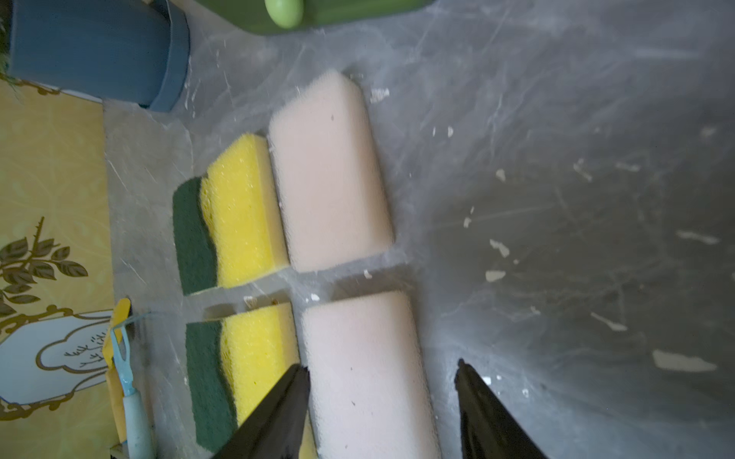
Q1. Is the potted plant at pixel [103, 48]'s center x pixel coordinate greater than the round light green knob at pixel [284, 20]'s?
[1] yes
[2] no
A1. 2

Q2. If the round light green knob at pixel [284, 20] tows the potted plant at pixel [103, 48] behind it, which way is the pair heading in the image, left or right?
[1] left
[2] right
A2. 2

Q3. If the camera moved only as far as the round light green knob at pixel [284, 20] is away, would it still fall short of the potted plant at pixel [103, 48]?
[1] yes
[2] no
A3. 1

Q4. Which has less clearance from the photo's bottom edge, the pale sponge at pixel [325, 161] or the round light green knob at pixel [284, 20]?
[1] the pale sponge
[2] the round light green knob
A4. 1

